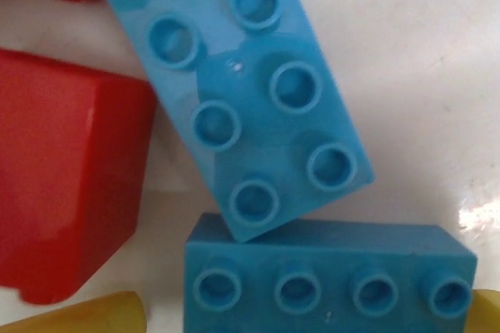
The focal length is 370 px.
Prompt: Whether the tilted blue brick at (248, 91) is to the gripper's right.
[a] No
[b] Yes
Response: a

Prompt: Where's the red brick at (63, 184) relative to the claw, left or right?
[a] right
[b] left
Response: b

